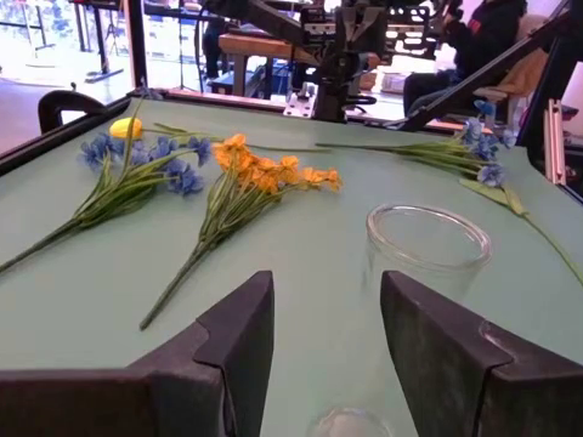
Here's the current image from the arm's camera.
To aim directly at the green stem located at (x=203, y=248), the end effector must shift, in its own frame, down.
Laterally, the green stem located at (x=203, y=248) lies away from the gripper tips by 9.1 cm to the left.
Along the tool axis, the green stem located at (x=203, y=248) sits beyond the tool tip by 22.9 cm.
